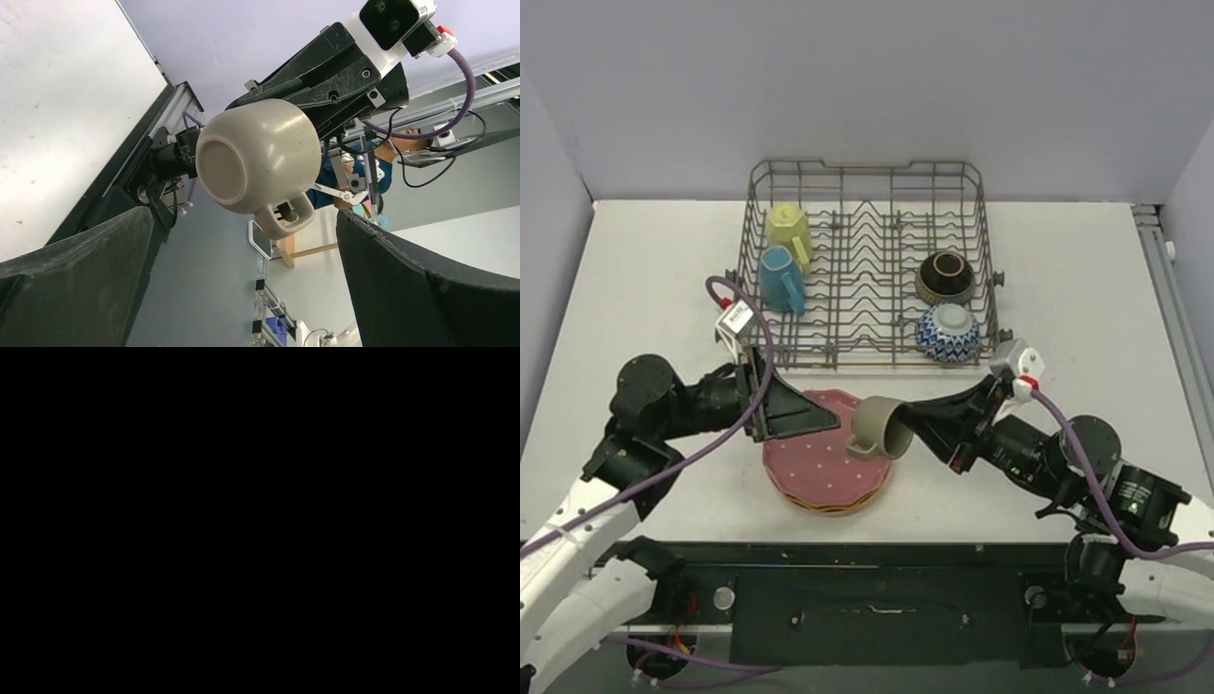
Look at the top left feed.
Query: What is the distance that the fingertips are from the mug at [255, 155] (mm)? A rough figure will do.
Result: It's 29 millimetres.
